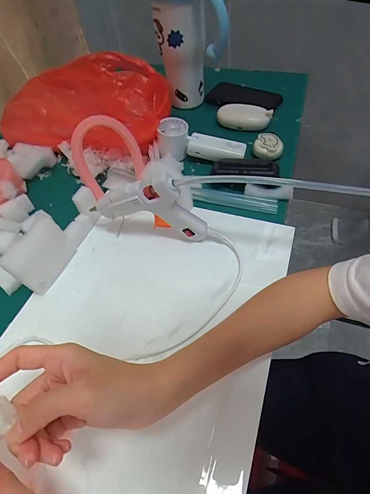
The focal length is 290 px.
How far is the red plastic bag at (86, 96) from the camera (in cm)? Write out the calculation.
Opposite edges: (8, 101), (169, 113)
Physical size: about 28.2 cm
Apparent size = sqrt((169 - 8)^2 + (113 - 101)^2) = 161 px
Depth = focal length * physical size / apparent size = 290 * 28.2 / 161 = 50.8 cm
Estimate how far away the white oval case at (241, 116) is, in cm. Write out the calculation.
Opposite edges: (216, 113), (270, 121)
Physical size: about 10.5 cm
Apparent size = sqrt((270 - 216)^2 + (121 - 113)^2) = 55 px
Depth = focal length * physical size / apparent size = 290 * 10.5 / 55 = 55.4 cm
